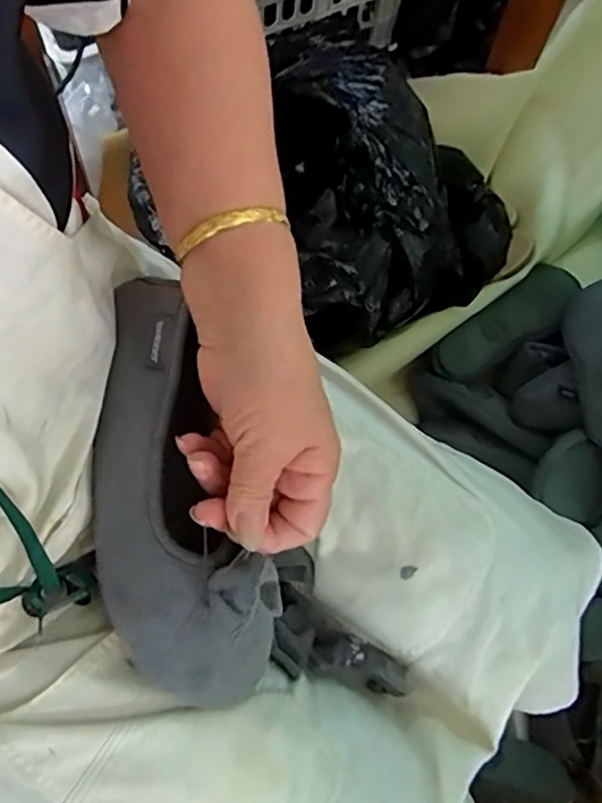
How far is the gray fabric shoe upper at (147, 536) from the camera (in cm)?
34.3
